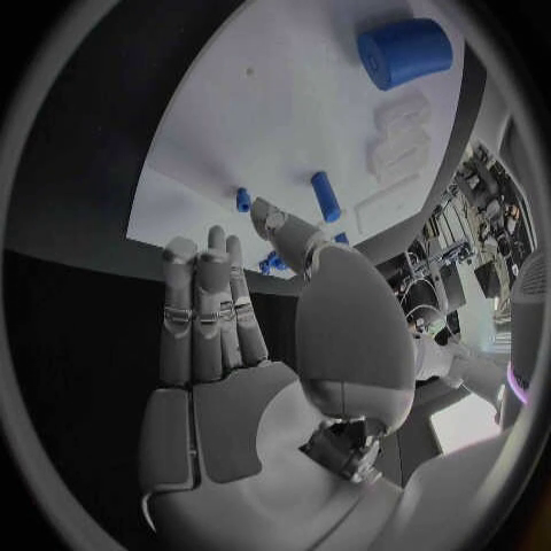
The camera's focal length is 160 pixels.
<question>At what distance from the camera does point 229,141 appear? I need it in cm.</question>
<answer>approx. 9.2 centimetres</answer>
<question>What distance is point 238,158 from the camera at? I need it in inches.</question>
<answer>approx. 4.2 inches</answer>
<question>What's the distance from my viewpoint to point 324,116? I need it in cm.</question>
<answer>approx. 9.0 centimetres</answer>
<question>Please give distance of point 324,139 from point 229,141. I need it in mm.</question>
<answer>approx. 79 millimetres</answer>
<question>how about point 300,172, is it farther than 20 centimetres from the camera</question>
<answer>no</answer>
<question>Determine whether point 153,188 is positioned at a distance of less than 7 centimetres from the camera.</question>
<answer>no</answer>
